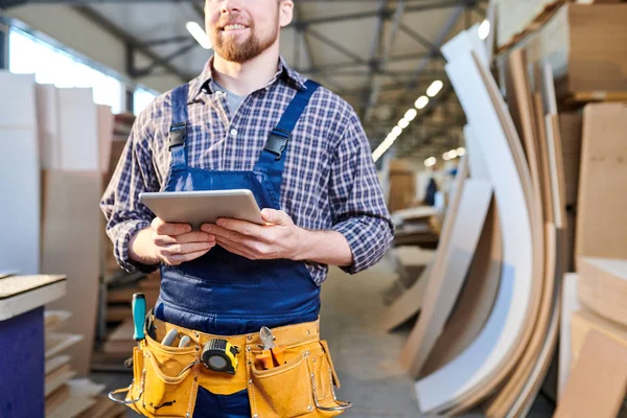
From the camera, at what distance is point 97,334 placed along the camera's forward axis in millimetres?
3545

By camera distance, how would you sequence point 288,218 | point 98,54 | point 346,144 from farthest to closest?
point 98,54 > point 346,144 > point 288,218

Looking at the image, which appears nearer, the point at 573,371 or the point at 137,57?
the point at 573,371

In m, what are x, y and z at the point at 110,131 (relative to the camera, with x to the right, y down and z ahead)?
(-1.41, -0.54, 3.16)

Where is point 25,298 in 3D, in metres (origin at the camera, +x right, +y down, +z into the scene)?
(-0.96, 0.30, 1.52)

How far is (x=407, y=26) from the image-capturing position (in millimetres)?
9648

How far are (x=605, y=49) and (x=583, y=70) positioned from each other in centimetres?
18

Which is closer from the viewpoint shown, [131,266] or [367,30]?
[131,266]

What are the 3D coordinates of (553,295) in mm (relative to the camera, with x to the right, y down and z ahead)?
(1438, 517, 2725)

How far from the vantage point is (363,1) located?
324 inches

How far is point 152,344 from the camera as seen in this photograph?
1210 millimetres

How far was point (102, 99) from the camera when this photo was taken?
9.79 metres

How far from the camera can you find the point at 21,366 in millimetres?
1519

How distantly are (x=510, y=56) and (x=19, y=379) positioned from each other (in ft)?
9.69

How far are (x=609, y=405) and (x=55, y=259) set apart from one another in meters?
2.97

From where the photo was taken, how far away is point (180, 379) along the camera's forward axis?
1141 mm

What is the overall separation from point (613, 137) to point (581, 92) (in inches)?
15.7

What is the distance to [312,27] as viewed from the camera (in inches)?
367

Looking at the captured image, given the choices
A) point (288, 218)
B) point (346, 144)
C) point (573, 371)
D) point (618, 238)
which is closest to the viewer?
point (288, 218)

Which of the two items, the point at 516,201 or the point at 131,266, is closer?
the point at 131,266

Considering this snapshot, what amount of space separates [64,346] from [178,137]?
1.50 m

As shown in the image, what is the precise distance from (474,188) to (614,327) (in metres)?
1.53

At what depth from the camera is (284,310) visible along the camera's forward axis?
3.99ft
